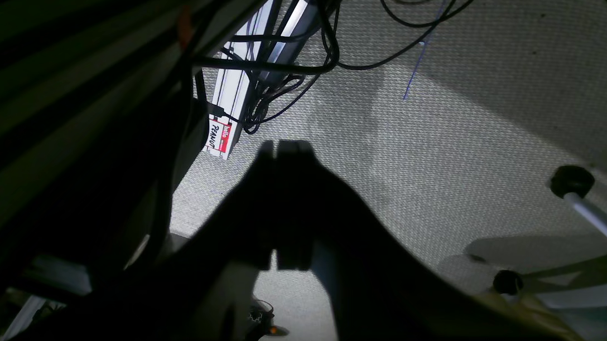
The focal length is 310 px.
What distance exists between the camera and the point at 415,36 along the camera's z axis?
0.436 m

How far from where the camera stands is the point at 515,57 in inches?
17.14

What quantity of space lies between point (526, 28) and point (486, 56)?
0.173ft

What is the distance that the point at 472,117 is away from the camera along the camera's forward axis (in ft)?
1.651

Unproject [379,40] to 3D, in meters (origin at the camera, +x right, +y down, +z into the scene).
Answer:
(0.109, -0.187, 0.444)

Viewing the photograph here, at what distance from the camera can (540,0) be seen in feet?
1.274

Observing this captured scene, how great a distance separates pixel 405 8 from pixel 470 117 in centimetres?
20.7

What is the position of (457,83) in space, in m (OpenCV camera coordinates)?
(0.230, -0.131, 0.469)

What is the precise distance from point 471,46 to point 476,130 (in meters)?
0.146

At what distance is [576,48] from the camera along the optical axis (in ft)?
1.374

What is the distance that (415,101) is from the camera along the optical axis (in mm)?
497

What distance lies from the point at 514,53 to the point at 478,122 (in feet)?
0.369

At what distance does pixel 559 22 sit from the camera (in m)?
0.402

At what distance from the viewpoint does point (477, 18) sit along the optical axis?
41.0 centimetres

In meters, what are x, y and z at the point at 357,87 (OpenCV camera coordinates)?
(0.086, -0.133, 0.493)

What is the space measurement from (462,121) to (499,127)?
6.0 centimetres

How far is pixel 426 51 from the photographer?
0.445 metres
